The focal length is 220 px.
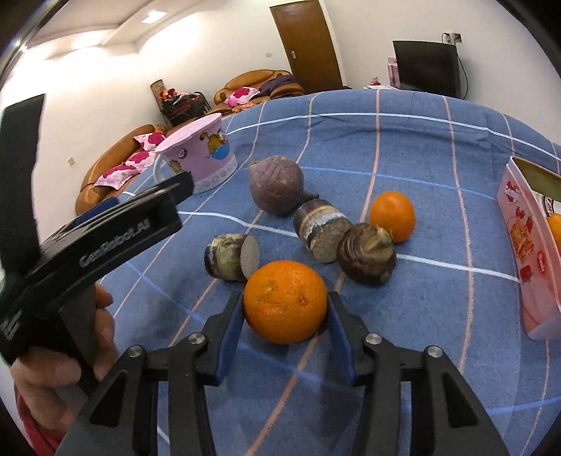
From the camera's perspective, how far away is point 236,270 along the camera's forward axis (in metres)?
0.138

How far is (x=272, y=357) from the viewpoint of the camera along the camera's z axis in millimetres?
112

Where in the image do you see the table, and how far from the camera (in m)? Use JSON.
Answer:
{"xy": [403, 147], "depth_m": 0.194}

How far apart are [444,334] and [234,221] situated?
19.2 centimetres

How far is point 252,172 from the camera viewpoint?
0.168 meters

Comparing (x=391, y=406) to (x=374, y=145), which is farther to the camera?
(x=374, y=145)

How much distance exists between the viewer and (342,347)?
2.93 inches

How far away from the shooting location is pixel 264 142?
293 millimetres

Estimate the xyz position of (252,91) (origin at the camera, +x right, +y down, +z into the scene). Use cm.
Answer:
(-45.0, -228.4, 266.9)

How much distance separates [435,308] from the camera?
10.1 cm

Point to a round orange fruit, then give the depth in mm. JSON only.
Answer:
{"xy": [285, 301], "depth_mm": 97}

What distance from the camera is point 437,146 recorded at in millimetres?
173

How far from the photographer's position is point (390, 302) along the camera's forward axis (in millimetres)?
114

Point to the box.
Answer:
(526, 246)

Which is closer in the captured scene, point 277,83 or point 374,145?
point 374,145

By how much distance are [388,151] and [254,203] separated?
158 millimetres

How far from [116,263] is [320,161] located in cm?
21.8

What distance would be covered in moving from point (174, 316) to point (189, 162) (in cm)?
18.2

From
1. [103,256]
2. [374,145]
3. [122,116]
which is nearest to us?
[103,256]

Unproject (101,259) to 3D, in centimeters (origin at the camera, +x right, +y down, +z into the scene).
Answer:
(-7.8, 0.7, 6.8)
